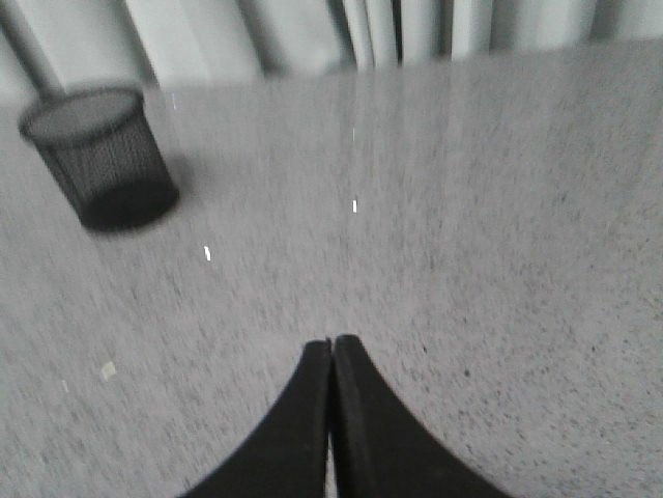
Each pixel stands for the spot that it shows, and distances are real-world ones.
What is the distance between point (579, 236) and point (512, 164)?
0.095 m

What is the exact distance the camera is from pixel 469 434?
0.266 meters

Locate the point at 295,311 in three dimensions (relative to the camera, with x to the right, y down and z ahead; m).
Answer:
(-0.027, 0.049, 0.338)

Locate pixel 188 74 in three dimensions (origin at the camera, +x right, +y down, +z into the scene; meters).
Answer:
(-0.181, -0.201, 0.625)

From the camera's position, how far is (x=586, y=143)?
0.438 metres

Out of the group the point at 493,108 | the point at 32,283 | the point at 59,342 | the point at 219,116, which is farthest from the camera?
the point at 219,116

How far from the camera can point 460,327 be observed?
12.39 inches

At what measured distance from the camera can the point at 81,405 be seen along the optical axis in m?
0.302

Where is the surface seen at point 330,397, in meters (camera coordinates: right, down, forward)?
(-0.001, 0.028, 0.089)

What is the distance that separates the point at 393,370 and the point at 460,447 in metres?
0.055

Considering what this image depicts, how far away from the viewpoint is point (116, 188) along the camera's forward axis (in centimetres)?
39.0

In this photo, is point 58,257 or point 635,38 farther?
point 635,38

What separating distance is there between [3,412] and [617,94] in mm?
560

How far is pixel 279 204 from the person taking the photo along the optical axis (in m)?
0.423

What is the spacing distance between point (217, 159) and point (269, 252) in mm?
149

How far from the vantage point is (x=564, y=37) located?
0.585m

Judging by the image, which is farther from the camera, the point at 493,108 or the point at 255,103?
the point at 255,103

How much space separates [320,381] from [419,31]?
57.6cm

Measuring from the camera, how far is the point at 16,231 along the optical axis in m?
0.433

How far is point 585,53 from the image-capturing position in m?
0.565

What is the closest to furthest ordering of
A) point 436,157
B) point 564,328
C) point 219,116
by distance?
1. point 564,328
2. point 436,157
3. point 219,116

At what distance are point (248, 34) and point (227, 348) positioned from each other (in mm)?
426

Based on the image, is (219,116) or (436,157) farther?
(219,116)
